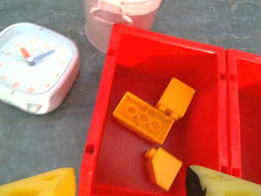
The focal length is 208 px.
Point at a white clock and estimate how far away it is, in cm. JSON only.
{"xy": [26, 68], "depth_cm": 22.3}
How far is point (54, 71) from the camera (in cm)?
22.7
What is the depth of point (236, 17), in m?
0.341
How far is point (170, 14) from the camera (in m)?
0.321
